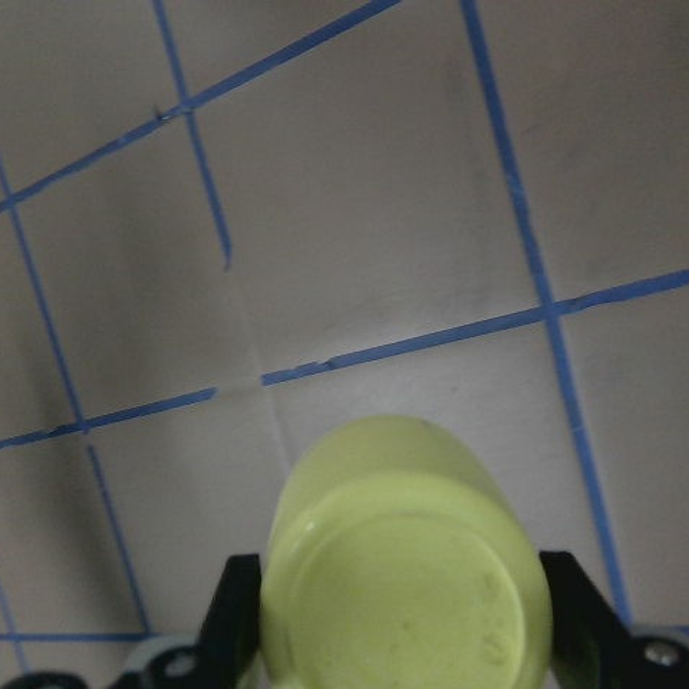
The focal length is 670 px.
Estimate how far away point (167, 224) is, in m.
0.591
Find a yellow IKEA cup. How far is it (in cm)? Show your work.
Location: (405, 582)
Opposite edges: (269, 552), (534, 552)
Apparent span = 534 - 269 = 265 px
Physical span ≈ 5.4 cm
Distance from the camera = focal length × physical span / apparent span = 670 × 5.4 / 265 = 13.7 cm
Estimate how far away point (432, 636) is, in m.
0.131
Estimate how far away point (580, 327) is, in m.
0.452
